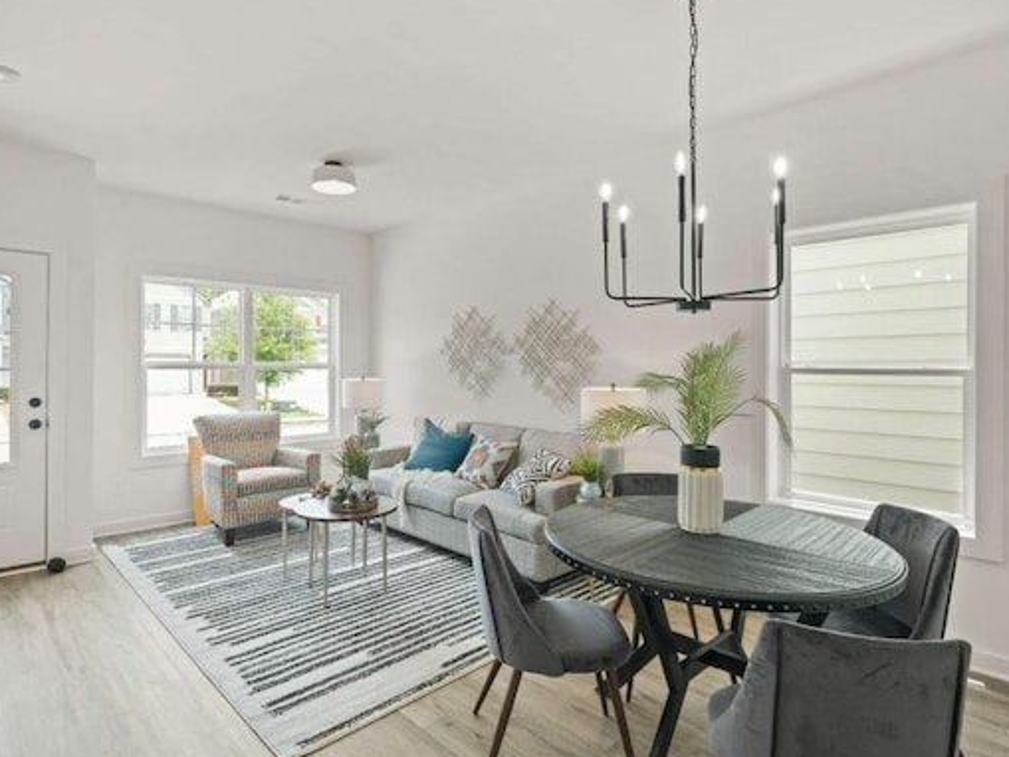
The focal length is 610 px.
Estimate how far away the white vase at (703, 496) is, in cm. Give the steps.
Edges: (700, 468), (700, 534)
Actual size ~ 22.4 cm
Size in pixels = 534 - 468 = 66 px
Depth = focal length * actual size / size in pixels = 610 * 22.4 / 66 = 207.0 cm
